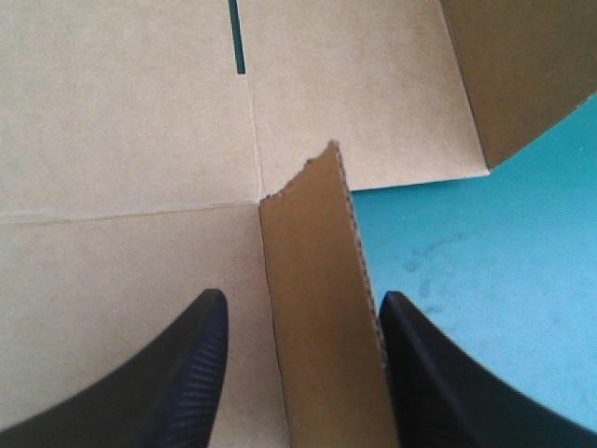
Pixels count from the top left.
Camera-to-spot at pixel (131,176) range?
Maybe 0.181 m.
the depth at the spot at pixel (283,147)?
Estimated at 0.198 m.
I'd like the distance from the camera to the spot at pixel (135,65).
Its depth is about 0.195 m.
Tell me the distance between the spot at pixel (131,176) and the spot at pixel (135,65).
About 0.050 m, straight-line.
How far into the scene is the spot at pixel (439,430), counting from the camera?
About 0.075 m from the camera.
How far from the camera would you say the spot at pixel (400,287) is?
About 0.190 m from the camera.
Tell me the distance from the camera to the spot at pixel (24,76).
Depth: 0.184 m.
How far off is the spot at pixel (270,96) from whoever took this picture?
Depth: 0.204 m.
